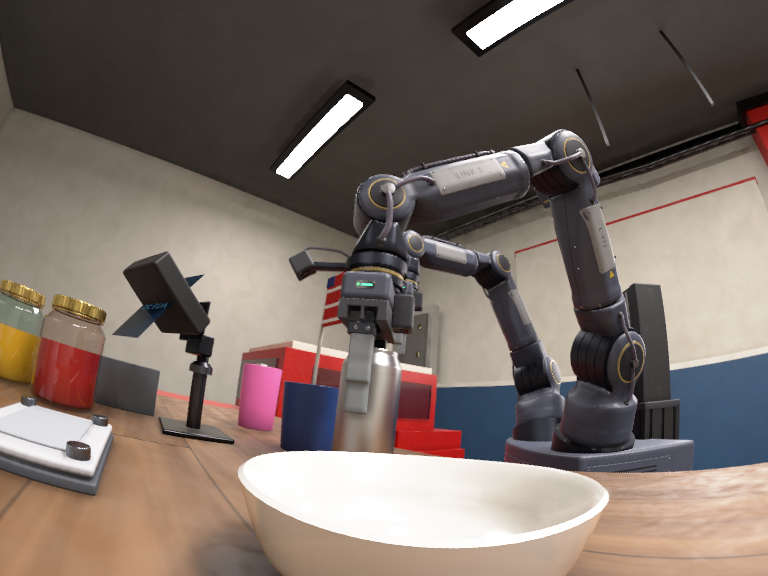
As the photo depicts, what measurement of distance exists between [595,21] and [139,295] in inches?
142.11

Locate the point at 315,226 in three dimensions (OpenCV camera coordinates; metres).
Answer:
(-1.223, -1.098, 6.094)

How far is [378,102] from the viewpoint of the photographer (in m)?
3.45

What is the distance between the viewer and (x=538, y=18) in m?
2.03

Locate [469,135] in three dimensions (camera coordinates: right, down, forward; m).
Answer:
(1.013, -1.807, 3.790)

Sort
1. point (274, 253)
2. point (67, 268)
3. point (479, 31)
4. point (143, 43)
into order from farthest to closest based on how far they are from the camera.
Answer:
point (274, 253) → point (67, 268) → point (143, 43) → point (479, 31)

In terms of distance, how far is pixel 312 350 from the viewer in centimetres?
218.1

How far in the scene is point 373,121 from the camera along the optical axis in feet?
12.28

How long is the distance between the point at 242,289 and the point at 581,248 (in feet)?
16.93

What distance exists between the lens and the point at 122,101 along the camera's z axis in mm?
3200

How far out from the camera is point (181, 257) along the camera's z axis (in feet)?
14.68

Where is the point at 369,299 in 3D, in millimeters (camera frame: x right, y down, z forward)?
(-13, 11, 322)

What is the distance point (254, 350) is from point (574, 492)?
2828 millimetres

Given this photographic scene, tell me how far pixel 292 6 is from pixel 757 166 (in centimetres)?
513.1

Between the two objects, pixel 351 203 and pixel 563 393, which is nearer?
pixel 563 393

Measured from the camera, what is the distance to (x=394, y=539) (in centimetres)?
6.3

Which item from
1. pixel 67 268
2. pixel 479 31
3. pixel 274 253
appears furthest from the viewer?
pixel 274 253

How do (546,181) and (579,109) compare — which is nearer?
(546,181)

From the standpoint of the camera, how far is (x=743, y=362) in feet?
6.41

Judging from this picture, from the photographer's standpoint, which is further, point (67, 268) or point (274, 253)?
point (274, 253)

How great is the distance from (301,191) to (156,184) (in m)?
2.32

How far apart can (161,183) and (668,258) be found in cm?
674.8

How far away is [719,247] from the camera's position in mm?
2407
